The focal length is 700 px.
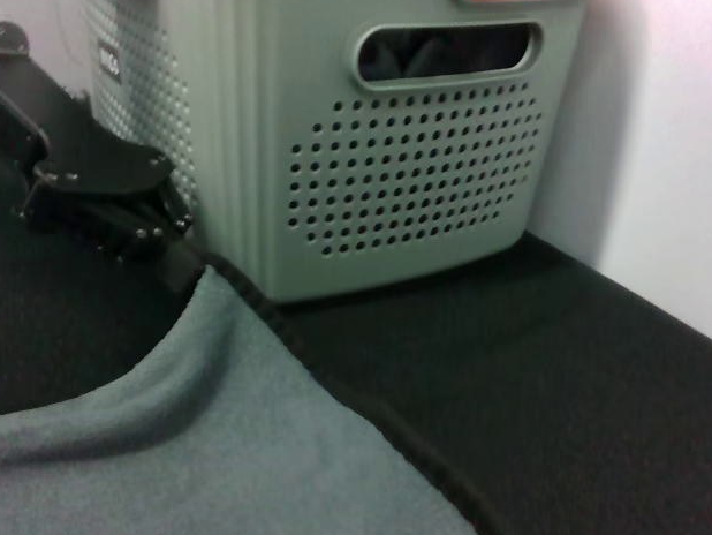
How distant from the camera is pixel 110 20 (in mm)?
433

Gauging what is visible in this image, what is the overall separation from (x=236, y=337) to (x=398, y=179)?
0.397 feet

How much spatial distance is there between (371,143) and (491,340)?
12.3 cm

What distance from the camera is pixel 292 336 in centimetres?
35.2

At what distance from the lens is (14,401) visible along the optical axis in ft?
0.988

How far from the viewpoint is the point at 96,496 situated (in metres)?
0.259

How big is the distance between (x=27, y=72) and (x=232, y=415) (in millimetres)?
215

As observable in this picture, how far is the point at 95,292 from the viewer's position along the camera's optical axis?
38.0 centimetres

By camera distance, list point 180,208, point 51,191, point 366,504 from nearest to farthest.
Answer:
1. point 366,504
2. point 51,191
3. point 180,208

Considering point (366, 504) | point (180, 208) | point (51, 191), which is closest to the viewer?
point (366, 504)

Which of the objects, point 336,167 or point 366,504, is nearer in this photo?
point 366,504

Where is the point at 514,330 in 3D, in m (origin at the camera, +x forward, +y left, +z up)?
(0.386, -0.088, -0.035)

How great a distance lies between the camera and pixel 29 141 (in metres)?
0.343

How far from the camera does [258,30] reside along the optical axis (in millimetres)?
309

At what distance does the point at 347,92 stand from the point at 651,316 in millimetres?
227

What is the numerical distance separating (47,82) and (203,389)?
0.189 m

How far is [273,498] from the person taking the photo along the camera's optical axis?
26.5 cm

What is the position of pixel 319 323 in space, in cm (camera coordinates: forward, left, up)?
(37.5, 2.0, -3.0)

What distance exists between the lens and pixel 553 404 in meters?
0.332

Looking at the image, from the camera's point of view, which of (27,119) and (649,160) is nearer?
(27,119)

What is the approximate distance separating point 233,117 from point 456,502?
201 millimetres

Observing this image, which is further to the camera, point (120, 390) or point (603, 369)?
point (603, 369)

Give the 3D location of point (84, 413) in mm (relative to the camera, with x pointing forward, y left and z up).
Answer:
(287, 110, -59)
